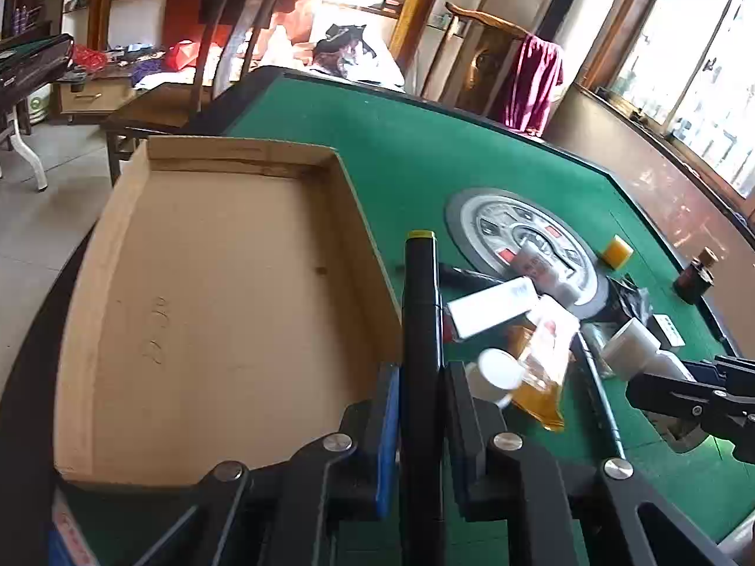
Confirm or deny: the white box at pixel <490, 304> is wider than 4 cm.
Answer: No
which is nearer, the brown bottle or the orange packet
Answer: orange packet
the white cup vs the empty shallow cardboard box at pixel <219, 306>, which is further away
Answer: empty shallow cardboard box
What's the z-distance of the yellow block from the camera (cm)?
Answer: 44.9
